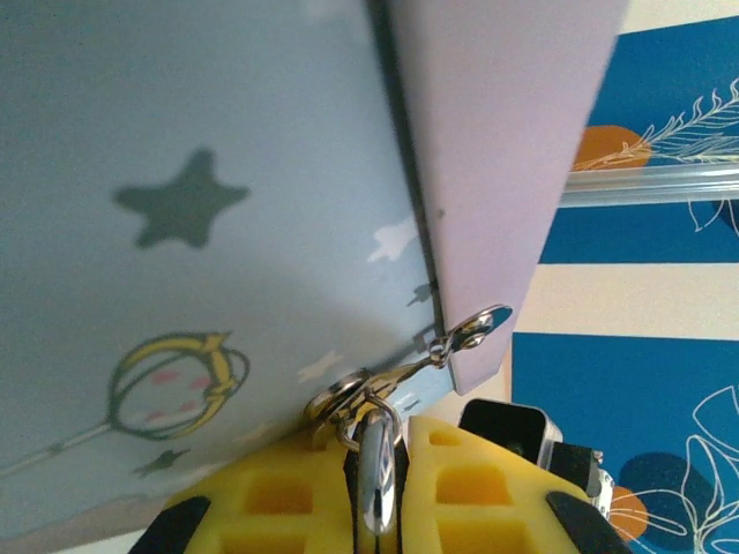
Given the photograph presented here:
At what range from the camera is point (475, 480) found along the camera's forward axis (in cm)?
7.2

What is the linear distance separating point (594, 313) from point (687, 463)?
8.58 inches

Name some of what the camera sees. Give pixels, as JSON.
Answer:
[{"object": "pale blue tin", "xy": [208, 173]}, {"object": "padlock", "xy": [379, 491]}]

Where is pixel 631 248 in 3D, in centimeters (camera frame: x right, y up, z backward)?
(39.4, 4.2, -68.1)

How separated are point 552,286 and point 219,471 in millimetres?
694

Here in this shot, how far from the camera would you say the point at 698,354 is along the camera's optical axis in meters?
0.605

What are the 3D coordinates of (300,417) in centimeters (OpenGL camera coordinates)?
(-1.1, -2.3, -7.4)

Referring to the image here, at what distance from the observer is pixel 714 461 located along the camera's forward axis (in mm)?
558

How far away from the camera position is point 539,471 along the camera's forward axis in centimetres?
7.0

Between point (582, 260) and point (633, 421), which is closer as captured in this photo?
point (633, 421)

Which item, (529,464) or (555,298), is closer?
(529,464)

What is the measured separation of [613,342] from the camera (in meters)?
0.642

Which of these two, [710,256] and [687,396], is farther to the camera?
[710,256]

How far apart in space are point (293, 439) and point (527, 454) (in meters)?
0.147

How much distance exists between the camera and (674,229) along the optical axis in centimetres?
67.2

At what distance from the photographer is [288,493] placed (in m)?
0.072

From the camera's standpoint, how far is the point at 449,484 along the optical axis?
0.071m

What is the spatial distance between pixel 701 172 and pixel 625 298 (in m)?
0.218
